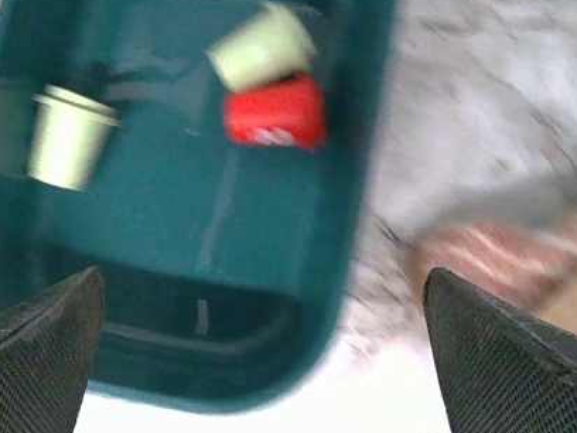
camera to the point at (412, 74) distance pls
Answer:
29.7 centimetres.
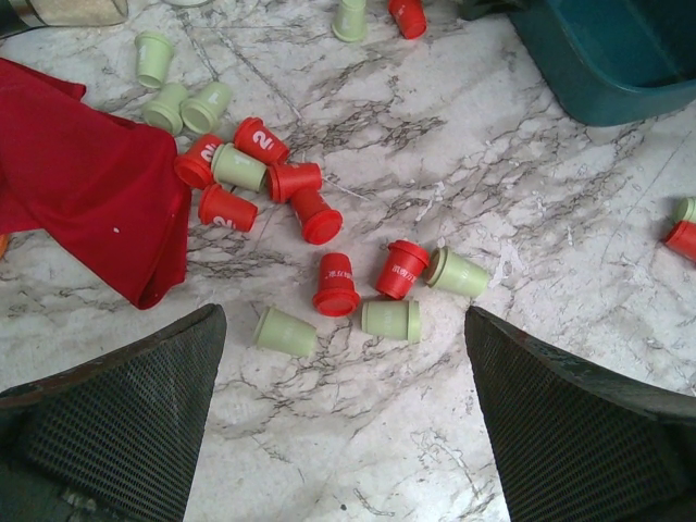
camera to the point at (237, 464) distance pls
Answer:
30.6 centimetres.
